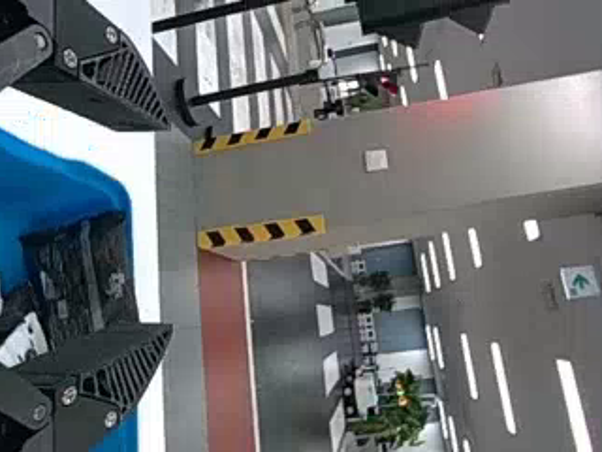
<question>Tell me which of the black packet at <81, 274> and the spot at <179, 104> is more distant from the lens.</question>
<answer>spot at <179, 104></answer>
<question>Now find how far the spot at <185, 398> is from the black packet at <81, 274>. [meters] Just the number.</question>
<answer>2.04</answer>
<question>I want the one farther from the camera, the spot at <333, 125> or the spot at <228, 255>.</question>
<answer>spot at <228, 255></answer>
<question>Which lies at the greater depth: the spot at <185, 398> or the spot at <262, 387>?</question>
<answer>spot at <262, 387></answer>
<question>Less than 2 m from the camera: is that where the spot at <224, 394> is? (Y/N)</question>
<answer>N.</answer>
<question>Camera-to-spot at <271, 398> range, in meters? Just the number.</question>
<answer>3.72</answer>
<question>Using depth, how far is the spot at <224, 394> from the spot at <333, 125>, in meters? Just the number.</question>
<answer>1.95</answer>
